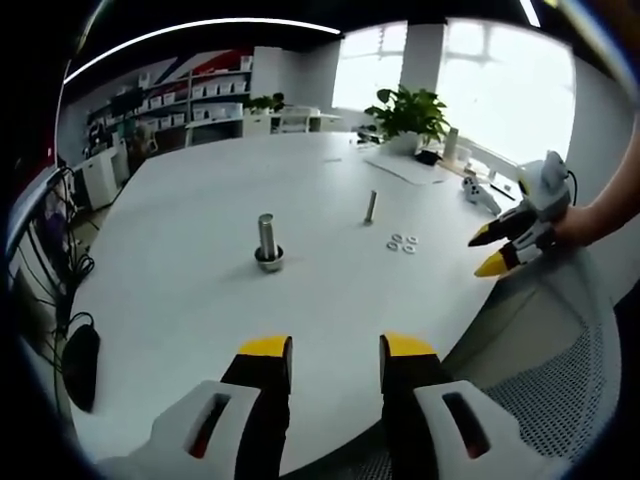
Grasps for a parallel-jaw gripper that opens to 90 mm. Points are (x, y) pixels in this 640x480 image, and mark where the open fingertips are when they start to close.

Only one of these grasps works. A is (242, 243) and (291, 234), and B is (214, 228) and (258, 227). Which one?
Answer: A

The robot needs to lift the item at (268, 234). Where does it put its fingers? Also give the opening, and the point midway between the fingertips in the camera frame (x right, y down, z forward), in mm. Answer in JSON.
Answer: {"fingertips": [[251, 241], [284, 240]], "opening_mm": 38, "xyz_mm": [-74, -3, 236]}

